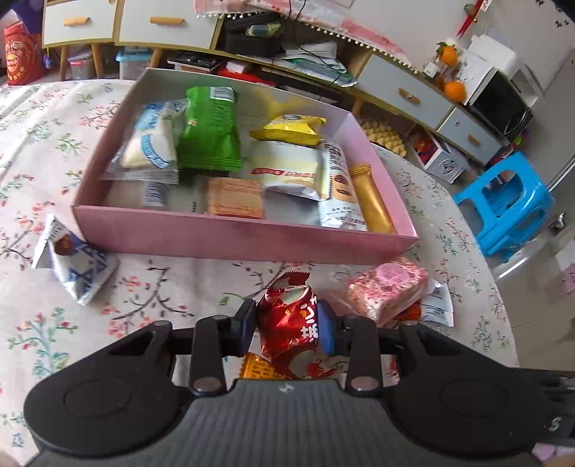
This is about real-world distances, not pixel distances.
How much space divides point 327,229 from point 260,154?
0.352 ft

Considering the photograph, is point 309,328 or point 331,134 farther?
point 331,134

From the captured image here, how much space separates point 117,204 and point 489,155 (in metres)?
1.630

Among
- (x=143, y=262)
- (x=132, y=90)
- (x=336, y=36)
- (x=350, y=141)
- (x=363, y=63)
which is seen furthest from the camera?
(x=363, y=63)

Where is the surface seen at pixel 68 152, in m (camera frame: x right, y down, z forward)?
(-0.194, -0.082, 0.170)

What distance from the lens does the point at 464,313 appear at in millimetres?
241

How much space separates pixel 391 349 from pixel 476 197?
131.7cm

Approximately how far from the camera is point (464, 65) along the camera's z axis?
0.815 m

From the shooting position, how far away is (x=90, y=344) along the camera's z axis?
0.369 feet

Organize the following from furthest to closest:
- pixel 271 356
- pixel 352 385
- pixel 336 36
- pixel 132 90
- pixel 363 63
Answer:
1. pixel 363 63
2. pixel 336 36
3. pixel 132 90
4. pixel 271 356
5. pixel 352 385

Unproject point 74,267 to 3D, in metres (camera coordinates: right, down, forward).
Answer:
(-0.124, 0.014, 0.120)

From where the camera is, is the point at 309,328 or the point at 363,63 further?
the point at 363,63

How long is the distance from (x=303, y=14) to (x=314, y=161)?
79.7cm

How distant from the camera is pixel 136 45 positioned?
0.636 m

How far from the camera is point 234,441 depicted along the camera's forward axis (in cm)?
4.1

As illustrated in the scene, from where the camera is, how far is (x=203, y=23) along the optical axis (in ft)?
2.053

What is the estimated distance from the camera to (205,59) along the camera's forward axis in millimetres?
769

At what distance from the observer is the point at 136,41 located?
0.625 metres

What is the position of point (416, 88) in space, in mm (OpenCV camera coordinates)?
(528, -626, 848)

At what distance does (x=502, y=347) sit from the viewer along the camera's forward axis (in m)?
0.233

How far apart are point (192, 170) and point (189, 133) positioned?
0.097 feet

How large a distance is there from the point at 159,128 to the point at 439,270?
0.304m

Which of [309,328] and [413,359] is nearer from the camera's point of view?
[413,359]
